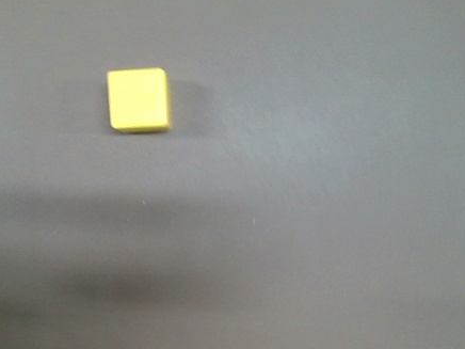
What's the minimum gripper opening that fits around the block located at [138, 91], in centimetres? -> About 5.3 centimetres.
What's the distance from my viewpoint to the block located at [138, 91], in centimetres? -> About 36.1 centimetres.
